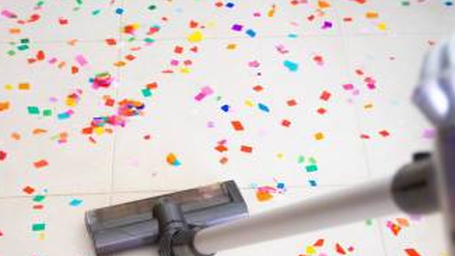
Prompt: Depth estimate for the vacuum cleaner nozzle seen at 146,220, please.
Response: 1.92m

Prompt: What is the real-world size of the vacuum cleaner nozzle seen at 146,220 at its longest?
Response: 0.25m

